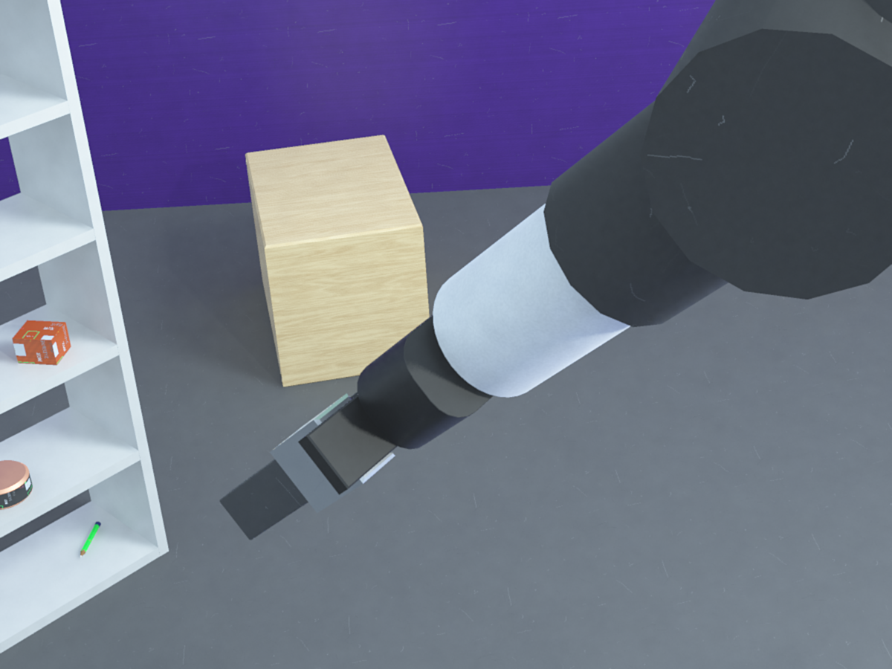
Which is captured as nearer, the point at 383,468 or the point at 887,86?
the point at 887,86

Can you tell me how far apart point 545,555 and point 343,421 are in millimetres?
1945

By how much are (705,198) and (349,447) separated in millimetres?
147

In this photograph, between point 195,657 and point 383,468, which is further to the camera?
point 383,468

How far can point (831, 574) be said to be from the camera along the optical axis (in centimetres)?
225.8

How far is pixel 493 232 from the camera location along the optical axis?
129.91 inches

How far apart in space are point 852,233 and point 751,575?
2029mm

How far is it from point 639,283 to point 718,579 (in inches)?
77.78

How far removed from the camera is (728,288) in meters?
3.03

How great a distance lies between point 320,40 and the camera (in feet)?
10.82

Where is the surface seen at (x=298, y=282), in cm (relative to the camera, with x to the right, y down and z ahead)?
(-27.0, -9.4, 269.0)

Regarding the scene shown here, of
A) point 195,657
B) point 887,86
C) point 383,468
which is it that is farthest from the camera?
point 383,468

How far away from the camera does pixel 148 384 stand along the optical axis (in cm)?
283.6

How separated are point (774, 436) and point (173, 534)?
1047 millimetres

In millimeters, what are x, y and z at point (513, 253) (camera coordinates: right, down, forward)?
(18, -22, 395)

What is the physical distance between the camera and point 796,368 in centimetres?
275.6

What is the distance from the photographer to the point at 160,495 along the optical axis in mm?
2529

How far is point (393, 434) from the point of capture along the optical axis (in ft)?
1.41

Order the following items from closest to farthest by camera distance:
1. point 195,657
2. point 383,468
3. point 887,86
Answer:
1. point 887,86
2. point 195,657
3. point 383,468

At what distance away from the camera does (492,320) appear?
40.2cm

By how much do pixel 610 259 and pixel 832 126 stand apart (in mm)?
75

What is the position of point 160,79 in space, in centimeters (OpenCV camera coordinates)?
(-64.9, -57.8, 334.0)
